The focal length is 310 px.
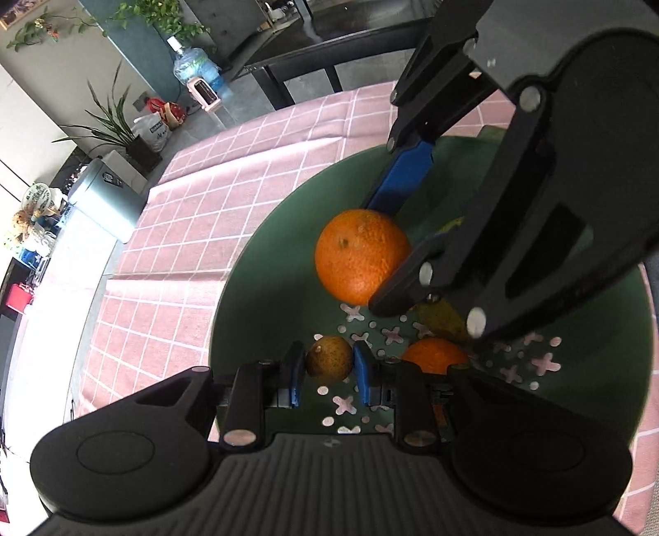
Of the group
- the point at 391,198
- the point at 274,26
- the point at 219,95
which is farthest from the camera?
the point at 274,26

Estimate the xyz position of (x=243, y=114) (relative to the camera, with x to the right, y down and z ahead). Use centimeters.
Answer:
(-44.9, -82.2, 139.7)

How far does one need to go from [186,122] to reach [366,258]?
7.036 ft

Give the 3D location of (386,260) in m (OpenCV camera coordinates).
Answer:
(0.021, -0.005, 0.114)

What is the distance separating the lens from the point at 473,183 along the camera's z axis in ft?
0.453

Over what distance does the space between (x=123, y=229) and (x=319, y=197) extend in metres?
1.411

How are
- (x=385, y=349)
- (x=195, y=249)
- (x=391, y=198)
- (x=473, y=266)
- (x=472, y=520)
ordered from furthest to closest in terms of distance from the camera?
(x=195, y=249) > (x=385, y=349) > (x=391, y=198) > (x=473, y=266) > (x=472, y=520)

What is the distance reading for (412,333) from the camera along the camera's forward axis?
0.159 m

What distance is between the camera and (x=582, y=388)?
10.5 centimetres

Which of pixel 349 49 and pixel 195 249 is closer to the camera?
pixel 195 249

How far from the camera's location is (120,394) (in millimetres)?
228

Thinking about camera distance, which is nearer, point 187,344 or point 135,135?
point 187,344

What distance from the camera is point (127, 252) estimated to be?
1.111 ft

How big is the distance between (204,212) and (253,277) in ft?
0.606

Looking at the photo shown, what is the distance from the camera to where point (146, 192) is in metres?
1.404

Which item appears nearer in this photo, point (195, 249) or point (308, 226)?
point (308, 226)

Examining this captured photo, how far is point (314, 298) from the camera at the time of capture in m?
0.170

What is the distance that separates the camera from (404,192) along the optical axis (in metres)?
0.137

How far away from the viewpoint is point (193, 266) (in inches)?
10.16

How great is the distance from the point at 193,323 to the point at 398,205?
0.584ft

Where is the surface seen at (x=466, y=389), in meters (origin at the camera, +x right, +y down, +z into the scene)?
(0.038, 0.033, 0.077)

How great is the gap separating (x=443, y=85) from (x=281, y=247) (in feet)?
0.349

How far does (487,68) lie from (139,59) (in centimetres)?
249.0
